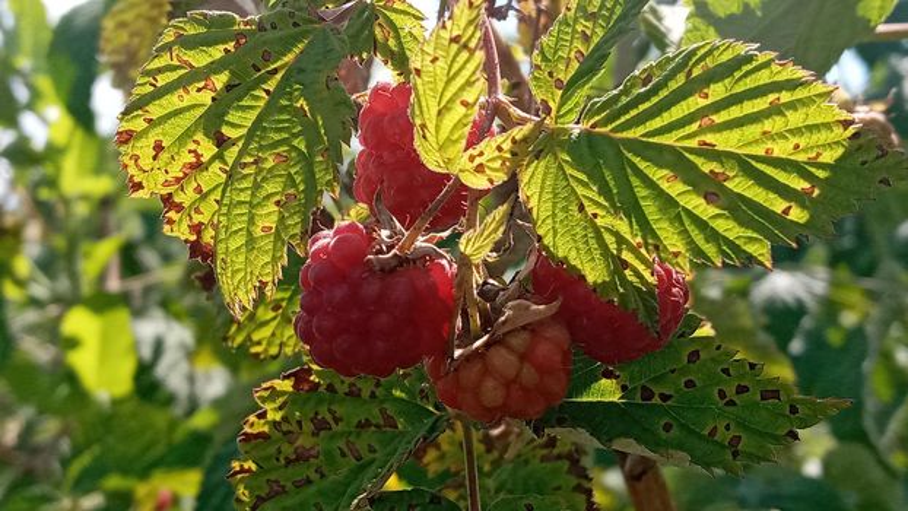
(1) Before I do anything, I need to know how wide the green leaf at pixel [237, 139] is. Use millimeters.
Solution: About 29 mm.
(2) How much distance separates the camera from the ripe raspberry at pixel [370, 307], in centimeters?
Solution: 22.7 cm.
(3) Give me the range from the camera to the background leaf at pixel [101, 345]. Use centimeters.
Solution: Maybe 58.0 cm.
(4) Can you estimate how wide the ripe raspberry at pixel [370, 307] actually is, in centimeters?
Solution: roughly 2.0 cm
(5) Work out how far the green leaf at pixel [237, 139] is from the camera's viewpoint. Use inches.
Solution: It's roughly 9.4 in from the lens.
